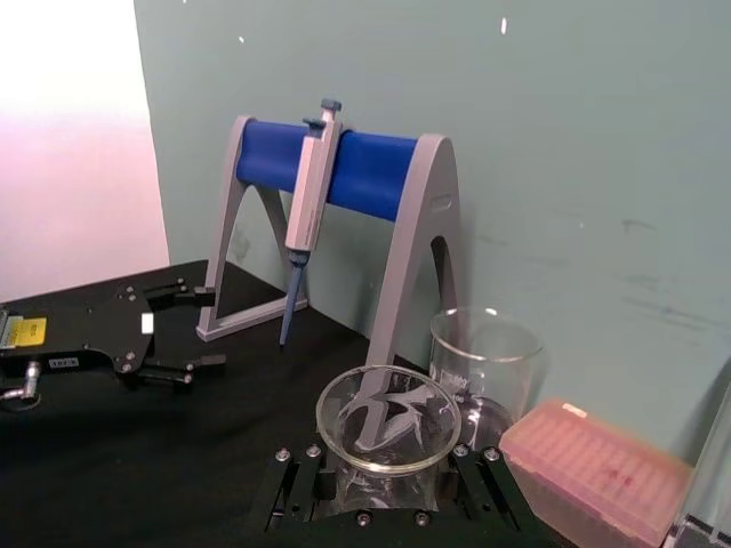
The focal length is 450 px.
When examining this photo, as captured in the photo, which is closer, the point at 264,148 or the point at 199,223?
the point at 264,148

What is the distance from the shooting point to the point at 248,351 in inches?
21.74

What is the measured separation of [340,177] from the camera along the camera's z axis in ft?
1.351

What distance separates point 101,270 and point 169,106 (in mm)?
399

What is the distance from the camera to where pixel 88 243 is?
3.166 feet

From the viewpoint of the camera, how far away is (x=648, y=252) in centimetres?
33.5

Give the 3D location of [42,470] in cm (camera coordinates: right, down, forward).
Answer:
(-26.4, 16.3, 36.8)

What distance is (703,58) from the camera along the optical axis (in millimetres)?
285

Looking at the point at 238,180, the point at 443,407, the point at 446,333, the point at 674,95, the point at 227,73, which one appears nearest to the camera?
the point at 443,407

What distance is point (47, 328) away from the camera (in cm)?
32.3

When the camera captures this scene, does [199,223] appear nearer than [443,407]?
No

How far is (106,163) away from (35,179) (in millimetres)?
130

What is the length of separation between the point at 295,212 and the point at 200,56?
0.506 metres

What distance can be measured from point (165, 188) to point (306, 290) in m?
0.531

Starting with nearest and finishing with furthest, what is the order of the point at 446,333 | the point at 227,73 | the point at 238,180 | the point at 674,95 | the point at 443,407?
the point at 443,407 → the point at 674,95 → the point at 446,333 → the point at 238,180 → the point at 227,73

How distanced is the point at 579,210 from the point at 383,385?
0.910ft

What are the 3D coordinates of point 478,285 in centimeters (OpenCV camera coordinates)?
(11.7, 1.2, 45.4)

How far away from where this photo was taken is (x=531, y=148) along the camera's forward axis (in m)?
0.381

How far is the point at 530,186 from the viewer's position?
39.0cm

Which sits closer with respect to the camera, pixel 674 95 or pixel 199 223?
pixel 674 95

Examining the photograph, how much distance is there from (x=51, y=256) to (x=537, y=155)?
3.174 ft

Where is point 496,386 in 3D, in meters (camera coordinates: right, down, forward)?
(0.106, 0.089, 0.355)

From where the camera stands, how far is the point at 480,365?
346 mm
